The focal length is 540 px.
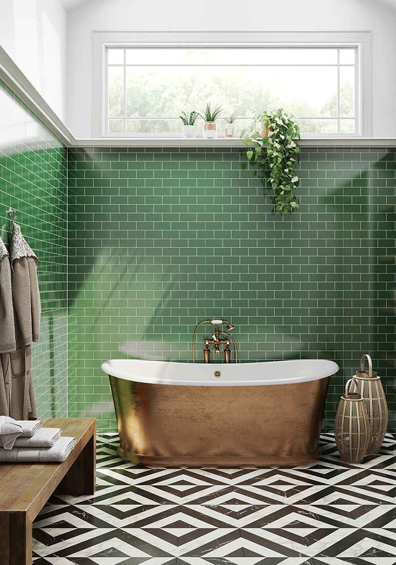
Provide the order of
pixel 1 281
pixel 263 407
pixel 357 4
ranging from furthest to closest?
pixel 357 4 > pixel 263 407 > pixel 1 281

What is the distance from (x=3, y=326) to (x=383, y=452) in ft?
10.1

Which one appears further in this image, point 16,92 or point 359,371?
point 359,371

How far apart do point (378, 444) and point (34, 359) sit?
2704 mm

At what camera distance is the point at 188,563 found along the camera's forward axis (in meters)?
2.59

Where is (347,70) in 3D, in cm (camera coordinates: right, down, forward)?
(138, -195, 502)

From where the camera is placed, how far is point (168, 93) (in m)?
5.04

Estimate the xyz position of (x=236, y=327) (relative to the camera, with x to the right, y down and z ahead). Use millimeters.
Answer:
(344, 405, 4902)

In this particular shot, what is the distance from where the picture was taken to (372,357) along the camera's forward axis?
4898 millimetres

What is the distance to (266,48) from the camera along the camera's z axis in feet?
16.3

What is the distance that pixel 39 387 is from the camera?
405 cm

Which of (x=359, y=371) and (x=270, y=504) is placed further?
(x=359, y=371)

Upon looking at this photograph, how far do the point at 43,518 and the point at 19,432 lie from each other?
2.63 feet

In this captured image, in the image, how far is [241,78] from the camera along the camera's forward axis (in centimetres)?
503

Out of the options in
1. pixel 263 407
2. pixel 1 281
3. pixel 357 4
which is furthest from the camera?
pixel 357 4

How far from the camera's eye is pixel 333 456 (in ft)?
13.9

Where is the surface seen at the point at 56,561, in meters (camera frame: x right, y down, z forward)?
(-0.68, 1.34, 2.60)

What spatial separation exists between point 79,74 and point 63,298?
2.01 meters

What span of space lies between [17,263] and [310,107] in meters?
3.16

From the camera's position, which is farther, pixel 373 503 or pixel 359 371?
pixel 359 371

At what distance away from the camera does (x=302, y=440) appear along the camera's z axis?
404cm

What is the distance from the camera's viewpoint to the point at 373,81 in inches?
193

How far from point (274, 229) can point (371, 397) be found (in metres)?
1.68
